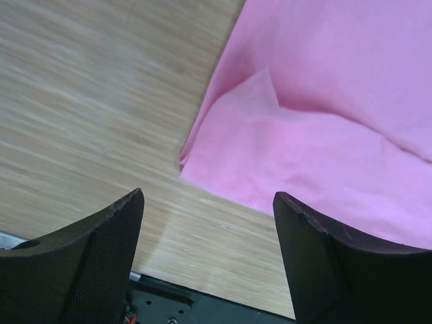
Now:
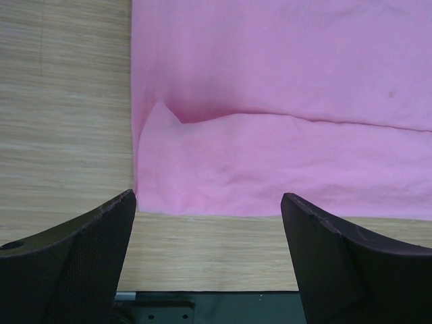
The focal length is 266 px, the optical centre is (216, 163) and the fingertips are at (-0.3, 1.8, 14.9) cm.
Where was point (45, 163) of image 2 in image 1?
[96, 124]
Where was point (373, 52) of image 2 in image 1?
out of view
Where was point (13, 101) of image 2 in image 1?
[84, 47]
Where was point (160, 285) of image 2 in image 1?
[167, 276]
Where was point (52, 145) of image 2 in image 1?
[110, 108]
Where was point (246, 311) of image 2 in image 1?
[238, 322]
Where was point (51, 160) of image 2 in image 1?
[103, 124]
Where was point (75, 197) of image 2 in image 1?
[114, 168]
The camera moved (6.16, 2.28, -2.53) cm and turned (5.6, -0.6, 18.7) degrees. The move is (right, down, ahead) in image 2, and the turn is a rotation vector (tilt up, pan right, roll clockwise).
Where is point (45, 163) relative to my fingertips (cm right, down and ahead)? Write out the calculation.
Same point in image 1: (96, 124)
Lens distortion: small
With the camera's turn undone = (96, 124) rotated by (-5.6, 0.6, -18.7) degrees = (98, 190)
Disparity in x = 98 − 45 = 53 px
Pixels from centre = 98 − 216 = -118 px
Depth = (focal length × move right − pixels from centre × move ahead) / disparity = (266 × 6.16 − (-118) × (-2.53)) / 53 = (1638.56 − 298.54) / 53 = 1340.02 / 53 = 25.3 cm
Right of the camera ≈ -16.5 cm
Down from the camera ≈ 0.0 cm
From the fingertips = (right, down, depth) − fingertips = (-16.5, 0.0, 25.3) − (-0.3, 1.8, 14.9) = (-16.2, -1.8, 10.4) cm
Would closing now pinch that exact spot? no
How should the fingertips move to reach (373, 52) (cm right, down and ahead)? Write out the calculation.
Same point in image 1: out of view, so can't triangulate
Depth ≈ 26.1 cm
Right of the camera ≈ 15.6 cm
Down from the camera ≈ -11.0 cm
From the fingertips = (right, down, depth) − fingertips = (15.6, -11.0, 26.1) − (-0.3, 1.8, 14.9) = (15.9, -12.8, 11.2) cm
Would closing now pinch that exact spot? no
